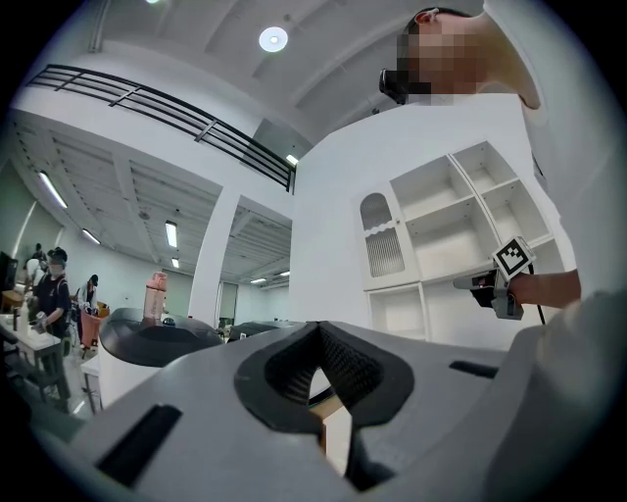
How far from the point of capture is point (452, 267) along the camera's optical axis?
68.0cm

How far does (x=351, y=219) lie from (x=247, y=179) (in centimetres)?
136.1

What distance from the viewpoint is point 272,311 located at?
20.181 ft

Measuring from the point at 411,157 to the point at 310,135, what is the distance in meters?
3.335

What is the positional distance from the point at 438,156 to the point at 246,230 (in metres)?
2.862

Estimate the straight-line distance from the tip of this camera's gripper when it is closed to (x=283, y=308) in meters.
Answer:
6.187

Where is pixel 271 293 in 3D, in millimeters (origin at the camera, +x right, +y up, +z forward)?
(-1971, -2062, 6572)

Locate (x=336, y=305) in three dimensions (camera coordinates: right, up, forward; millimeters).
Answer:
(184, -466, 1175)

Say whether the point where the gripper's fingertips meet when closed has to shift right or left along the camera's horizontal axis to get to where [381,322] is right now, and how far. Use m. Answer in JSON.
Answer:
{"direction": "right", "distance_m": 0.398}

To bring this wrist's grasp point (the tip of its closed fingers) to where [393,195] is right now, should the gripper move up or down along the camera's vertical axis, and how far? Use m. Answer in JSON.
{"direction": "up", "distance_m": 0.373}

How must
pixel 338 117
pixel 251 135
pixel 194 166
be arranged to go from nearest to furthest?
pixel 194 166
pixel 251 135
pixel 338 117

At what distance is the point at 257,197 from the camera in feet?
5.625

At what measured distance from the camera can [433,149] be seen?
89.4cm

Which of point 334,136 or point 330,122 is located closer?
point 334,136

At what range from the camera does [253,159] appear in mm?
2051

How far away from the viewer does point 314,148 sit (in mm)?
2314

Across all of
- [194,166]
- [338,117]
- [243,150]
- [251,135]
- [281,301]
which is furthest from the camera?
[281,301]

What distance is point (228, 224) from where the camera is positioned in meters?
1.375

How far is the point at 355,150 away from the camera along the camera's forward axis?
156.8 centimetres

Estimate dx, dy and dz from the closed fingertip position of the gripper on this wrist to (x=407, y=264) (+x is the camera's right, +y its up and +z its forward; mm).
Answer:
(441, -19, 537)

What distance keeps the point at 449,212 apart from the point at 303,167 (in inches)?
92.46

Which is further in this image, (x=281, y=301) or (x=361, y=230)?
(x=281, y=301)

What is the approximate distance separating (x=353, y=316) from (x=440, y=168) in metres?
1.185

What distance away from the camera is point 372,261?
0.787 meters

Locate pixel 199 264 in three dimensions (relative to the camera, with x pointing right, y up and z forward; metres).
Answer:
(-0.984, -0.128, 1.079)

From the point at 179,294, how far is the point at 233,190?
18.606 ft

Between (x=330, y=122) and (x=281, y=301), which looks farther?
(x=281, y=301)
